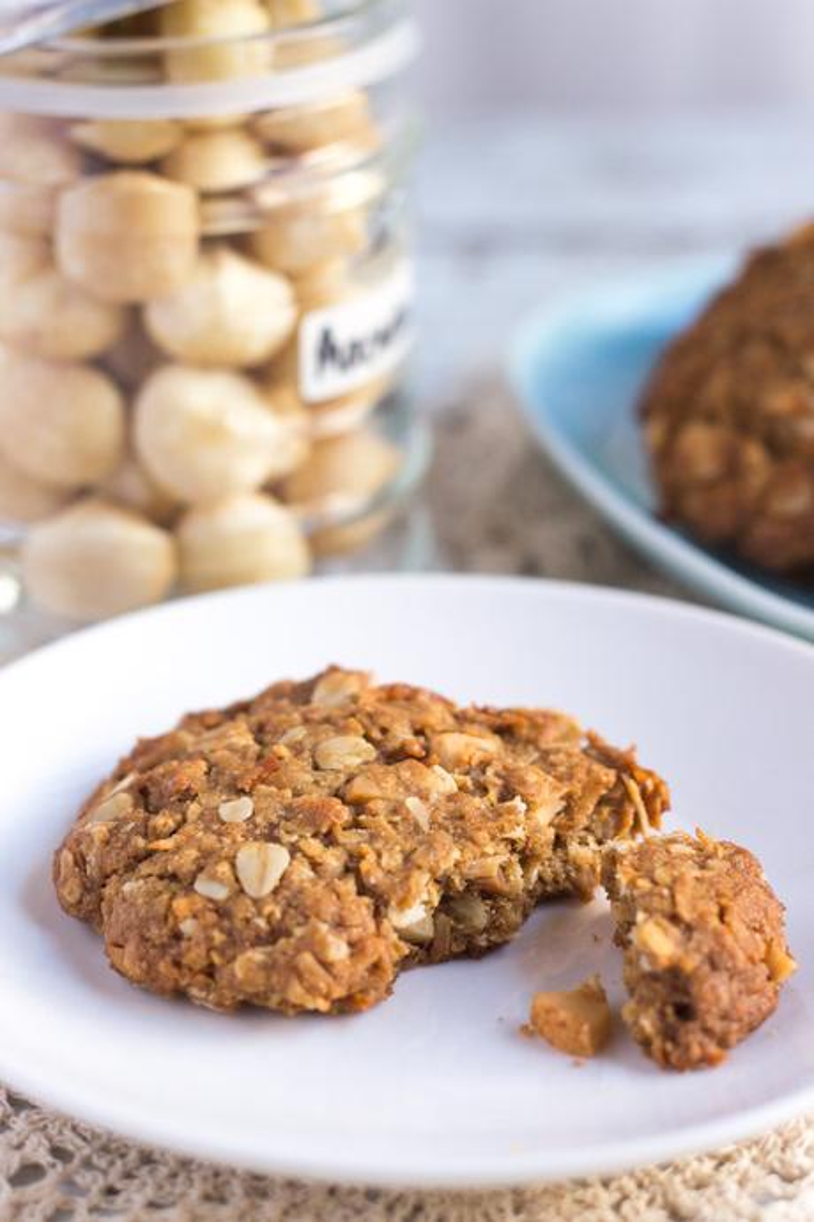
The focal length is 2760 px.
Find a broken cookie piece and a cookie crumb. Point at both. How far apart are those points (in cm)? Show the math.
Broken cookie piece: pixel (342, 840), depth ≈ 27.0 cm
Cookie crumb: pixel (574, 1019), depth ≈ 26.2 cm
Offset across the image ≈ 2.8 cm
Depth offset = 27.0 - 26.2 = 0.8 cm
Total distance = sqrt(offset across the image^2 + depth offset^2) = sqrt(2.8^2 + 0.8^2) = 2.9 cm
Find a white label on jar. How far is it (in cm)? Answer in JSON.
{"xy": [356, 339], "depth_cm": 34.6}
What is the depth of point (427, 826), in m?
0.27
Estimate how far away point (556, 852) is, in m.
0.28
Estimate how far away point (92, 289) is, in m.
0.33
